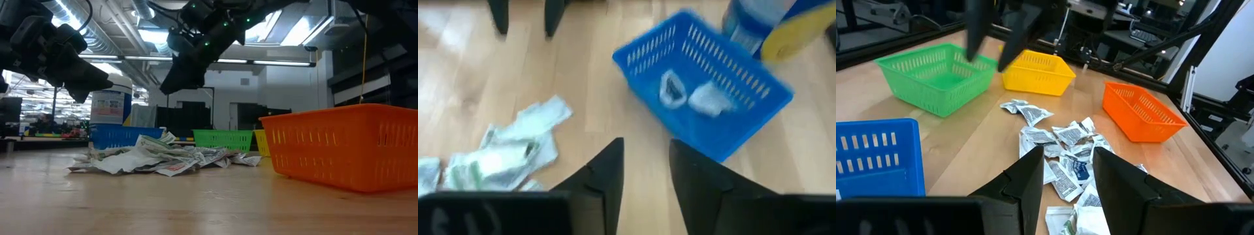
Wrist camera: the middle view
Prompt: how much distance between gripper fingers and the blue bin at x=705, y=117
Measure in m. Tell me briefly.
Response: Looks like 0.172 m.

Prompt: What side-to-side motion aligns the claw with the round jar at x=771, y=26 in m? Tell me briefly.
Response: 0.143 m to the right to line up with the round jar at x=771, y=26.

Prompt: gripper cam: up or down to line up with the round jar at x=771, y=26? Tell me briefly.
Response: Go up.

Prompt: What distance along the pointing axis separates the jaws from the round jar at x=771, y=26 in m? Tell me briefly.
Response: Approximately 0.149 m.

